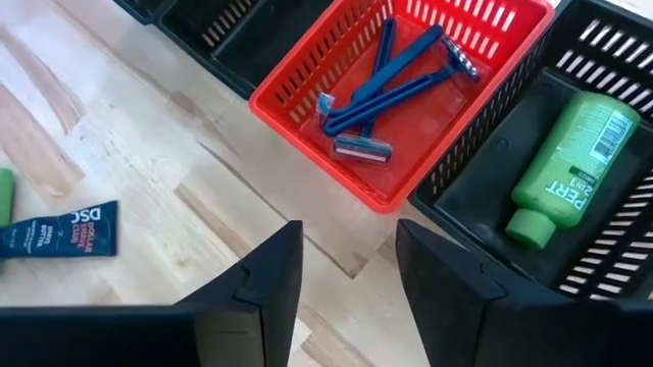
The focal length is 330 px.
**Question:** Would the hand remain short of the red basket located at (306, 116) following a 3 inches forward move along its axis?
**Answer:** Yes

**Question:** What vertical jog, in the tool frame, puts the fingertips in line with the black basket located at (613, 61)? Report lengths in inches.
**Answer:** 2.2 inches up

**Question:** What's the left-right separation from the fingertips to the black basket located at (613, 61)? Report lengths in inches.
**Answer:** 6.4 inches to the right

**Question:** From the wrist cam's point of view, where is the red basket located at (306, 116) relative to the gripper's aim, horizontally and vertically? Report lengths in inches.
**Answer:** 1.0 inches to the left and 0.6 inches up

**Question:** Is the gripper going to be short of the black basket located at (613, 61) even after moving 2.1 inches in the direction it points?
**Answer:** Yes

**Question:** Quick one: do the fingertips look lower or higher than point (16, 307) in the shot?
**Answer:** Higher

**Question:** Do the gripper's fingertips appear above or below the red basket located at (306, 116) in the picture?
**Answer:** Below

